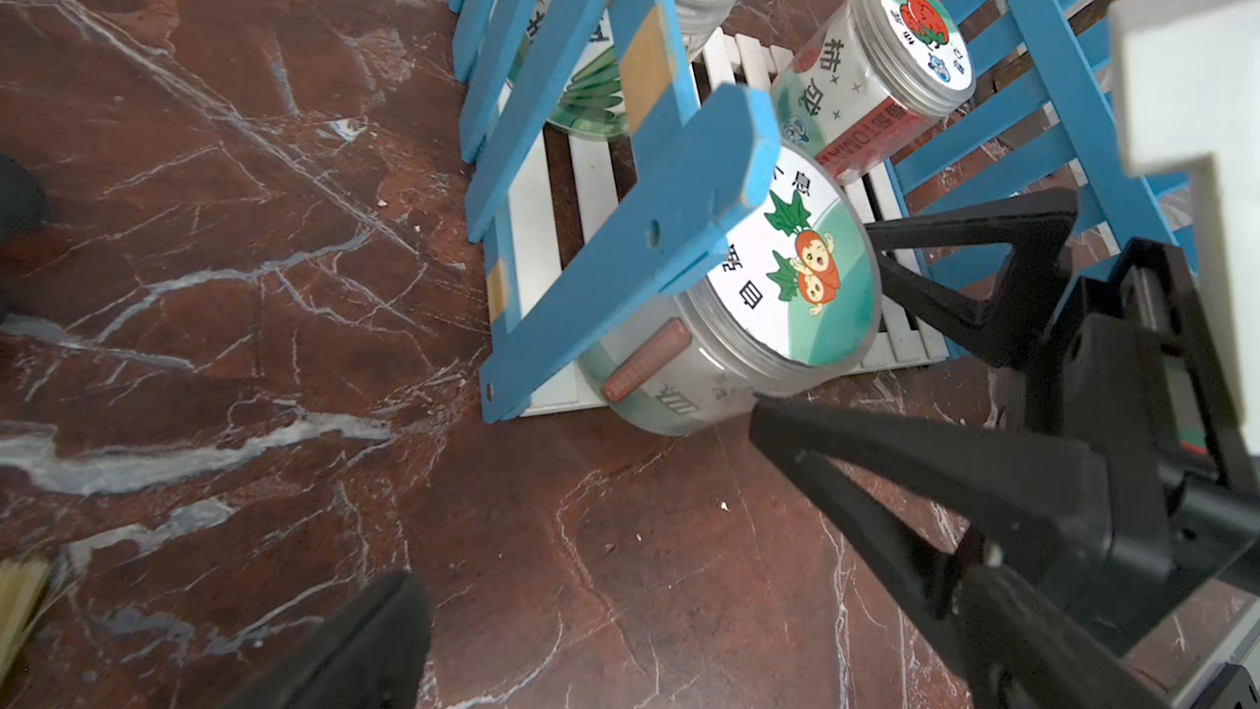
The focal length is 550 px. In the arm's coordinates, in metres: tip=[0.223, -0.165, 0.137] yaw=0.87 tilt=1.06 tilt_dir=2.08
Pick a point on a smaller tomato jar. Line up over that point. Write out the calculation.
Smaller tomato jar: pixel (878, 75)
Spot straight below the gripper: (494, 600)
Gap right in the image ≈ 0.138 m
Gap up in the image ≈ 0.226 m
Image right, in the arm's axes = (cos(yaw), sin(yaw)) = (cos(0.87), sin(0.87)) = (0.645, 0.764)
Image up, in the arm's axes = (-sin(yaw), cos(yaw)) = (-0.764, 0.645)
Move = gap right * image right + gap up * image up = 0.138 * (0.645, 0.764) + 0.226 * (-0.764, 0.645) = (-0.084, 0.251) m
Goal = tip + move = (0.223, -0.165) + (-0.084, 0.251) = (0.139, 0.086) m
Length of the move = sqrt((-0.084)^2 + 0.251^2) = 0.265 m
Lined up before moving (within 0.02 m)? 0.265 >= 0.02, so no
